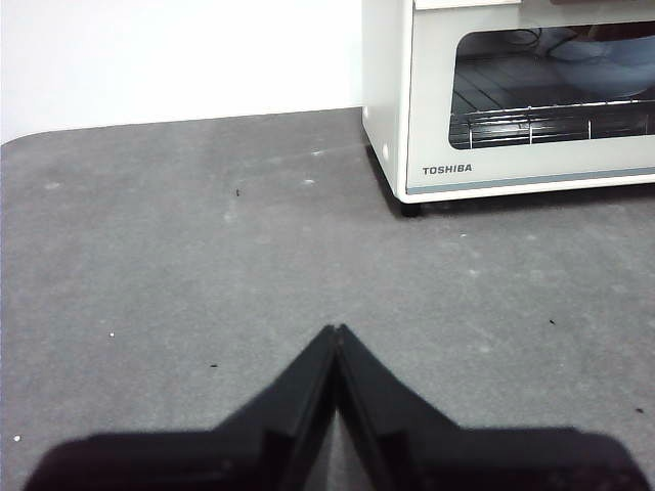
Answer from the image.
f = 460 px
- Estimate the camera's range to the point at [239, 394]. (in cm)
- Approximately 26.4 cm.
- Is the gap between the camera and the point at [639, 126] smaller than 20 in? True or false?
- True.
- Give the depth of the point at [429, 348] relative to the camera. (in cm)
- Maybe 28.8 cm.
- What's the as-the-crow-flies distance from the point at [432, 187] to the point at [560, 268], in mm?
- Best guess: 118 mm.
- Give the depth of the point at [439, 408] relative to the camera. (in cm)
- It's 25.0 cm away.
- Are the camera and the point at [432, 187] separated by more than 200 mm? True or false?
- True.
